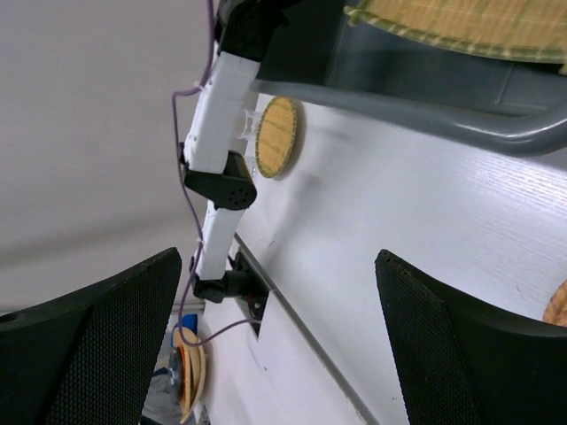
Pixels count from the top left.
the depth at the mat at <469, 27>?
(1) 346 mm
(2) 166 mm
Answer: 1
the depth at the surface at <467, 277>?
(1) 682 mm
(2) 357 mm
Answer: 2
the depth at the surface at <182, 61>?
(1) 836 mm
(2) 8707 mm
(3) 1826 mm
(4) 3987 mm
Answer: 1
